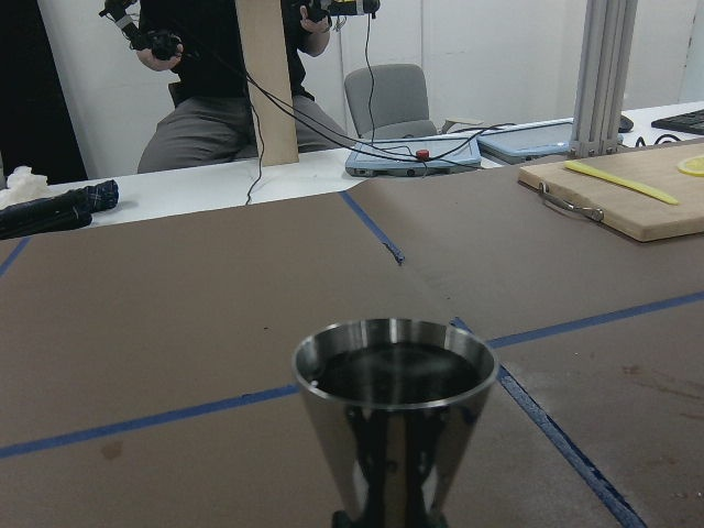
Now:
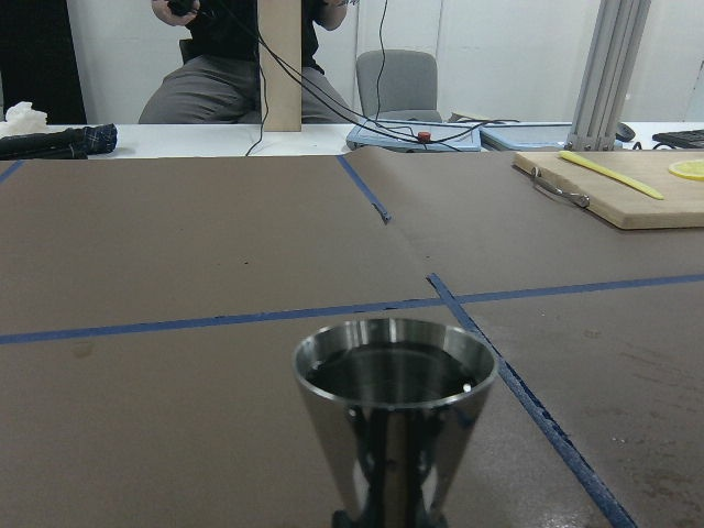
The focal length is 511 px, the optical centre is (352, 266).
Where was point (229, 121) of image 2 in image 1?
[226, 159]
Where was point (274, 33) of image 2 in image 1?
[261, 68]
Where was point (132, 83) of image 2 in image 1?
[126, 129]
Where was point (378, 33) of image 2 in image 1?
[363, 51]
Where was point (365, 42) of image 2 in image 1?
[351, 61]
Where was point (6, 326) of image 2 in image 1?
[32, 431]
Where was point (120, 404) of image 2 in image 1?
[157, 512]
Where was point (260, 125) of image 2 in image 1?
[257, 161]
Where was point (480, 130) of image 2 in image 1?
[477, 139]
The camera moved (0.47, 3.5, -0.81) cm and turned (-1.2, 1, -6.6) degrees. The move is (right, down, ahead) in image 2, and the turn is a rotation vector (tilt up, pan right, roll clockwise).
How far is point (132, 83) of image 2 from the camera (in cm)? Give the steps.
Match in image 1: (126, 129)
Lens distortion: small
Corrected for the turn = (126, 129) rotated by (1.2, -1, 6.6) degrees = (132, 90)
Parallax in y = 90 - 83 = 7 px, too small to triangulate
Estimated depth ~ 227.6 cm
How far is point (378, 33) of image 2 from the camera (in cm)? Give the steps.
Match in image 1: (363, 51)
Lens distortion: small
Corrected for the turn = (363, 51) rotated by (1.2, -1, 6.6) degrees = (380, 41)
Parallax in y = 41 - 33 = 8 px, too small to triangulate
Estimated depth ~ 246.7 cm
